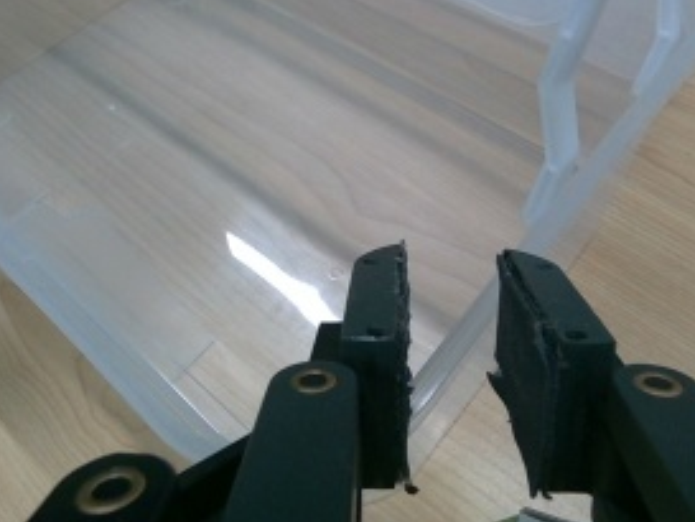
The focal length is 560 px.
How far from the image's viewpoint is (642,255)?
0.714 feet

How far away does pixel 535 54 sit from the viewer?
284 mm

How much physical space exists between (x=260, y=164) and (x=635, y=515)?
0.23 meters

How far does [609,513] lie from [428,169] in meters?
0.20

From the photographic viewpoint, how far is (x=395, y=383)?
78 millimetres

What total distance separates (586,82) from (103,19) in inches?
11.13

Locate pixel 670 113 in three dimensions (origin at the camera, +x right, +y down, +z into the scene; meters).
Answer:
(0.157, -0.072, 0.253)

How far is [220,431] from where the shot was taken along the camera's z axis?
20.6 centimetres

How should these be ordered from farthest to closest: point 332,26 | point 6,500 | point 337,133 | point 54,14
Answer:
point 54,14
point 332,26
point 337,133
point 6,500

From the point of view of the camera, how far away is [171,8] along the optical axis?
342 mm

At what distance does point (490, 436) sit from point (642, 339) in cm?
7.1

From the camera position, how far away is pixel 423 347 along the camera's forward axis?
0.21 metres

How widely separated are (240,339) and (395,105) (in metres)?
0.14

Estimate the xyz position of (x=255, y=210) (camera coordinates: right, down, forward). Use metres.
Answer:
(-0.041, -0.023, 0.256)

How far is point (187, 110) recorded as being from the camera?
29.5cm

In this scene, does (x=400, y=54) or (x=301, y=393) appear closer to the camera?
(x=301, y=393)

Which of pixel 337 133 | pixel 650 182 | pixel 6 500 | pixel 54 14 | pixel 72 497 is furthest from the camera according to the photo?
pixel 54 14

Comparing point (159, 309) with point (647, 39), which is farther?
point (647, 39)

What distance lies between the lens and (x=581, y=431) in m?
0.07

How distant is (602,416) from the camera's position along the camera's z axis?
0.07 meters

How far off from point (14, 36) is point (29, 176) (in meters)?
0.12

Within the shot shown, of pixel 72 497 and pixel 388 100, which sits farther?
pixel 388 100

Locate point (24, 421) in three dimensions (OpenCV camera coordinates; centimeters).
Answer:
(-12.1, 6.1, 22.1)
